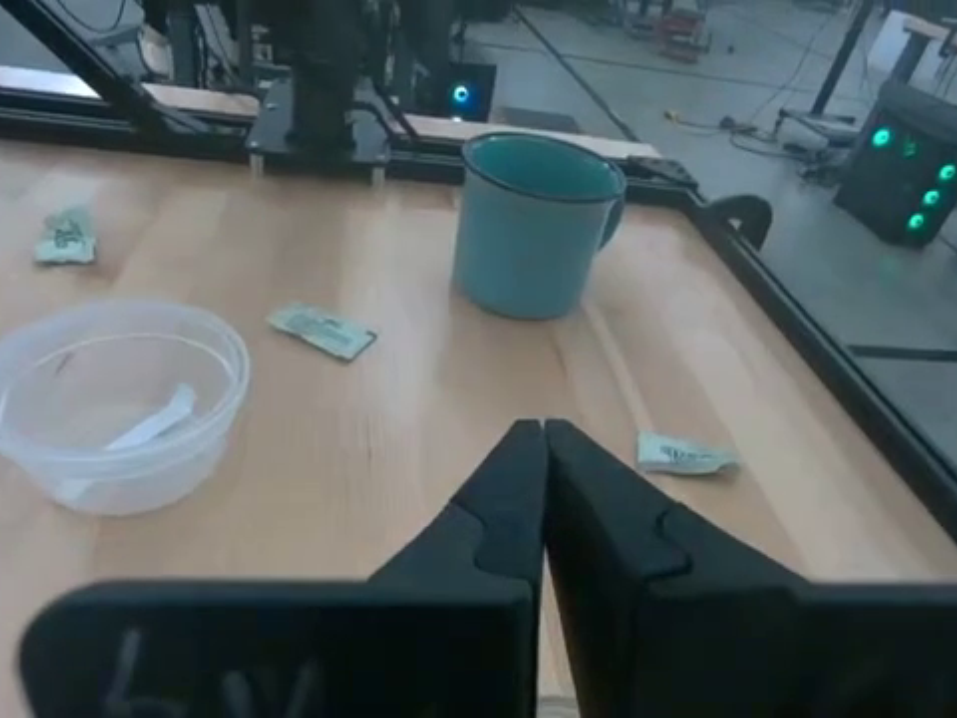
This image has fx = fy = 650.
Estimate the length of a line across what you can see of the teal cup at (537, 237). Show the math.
Real span ≈ 13.4 cm
Edge pixels: (531, 317), (546, 138)
Span in pixels = √((546 − 531)² + (317 − 138)²) = 180 px
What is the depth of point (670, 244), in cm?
59.3
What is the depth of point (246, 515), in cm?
29.2
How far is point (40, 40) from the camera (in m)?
0.510
